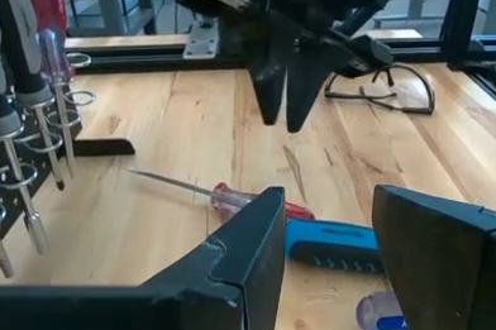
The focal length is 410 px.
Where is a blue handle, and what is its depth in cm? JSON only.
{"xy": [325, 244], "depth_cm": 30.3}
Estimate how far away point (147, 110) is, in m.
0.540
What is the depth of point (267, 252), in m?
0.075
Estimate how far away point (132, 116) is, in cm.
52.3
